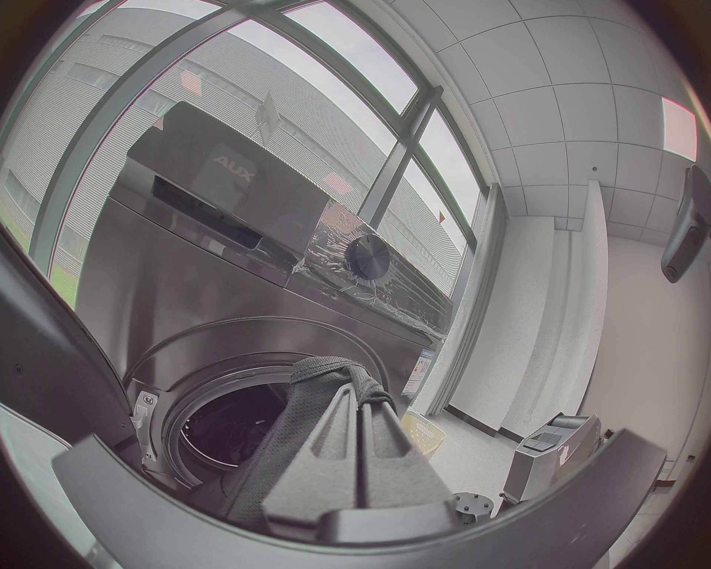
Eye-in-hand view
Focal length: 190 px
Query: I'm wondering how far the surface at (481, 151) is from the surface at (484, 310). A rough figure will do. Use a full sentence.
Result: The surface at (484, 310) and the surface at (481, 151) are 180 centimeters apart.
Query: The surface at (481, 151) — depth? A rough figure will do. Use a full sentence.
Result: Along the camera's viewing axis, the surface at (481, 151) is 159 centimeters out.
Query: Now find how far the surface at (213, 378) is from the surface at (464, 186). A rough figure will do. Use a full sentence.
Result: The surface at (464, 186) and the surface at (213, 378) sit about 235 centimeters from each other.
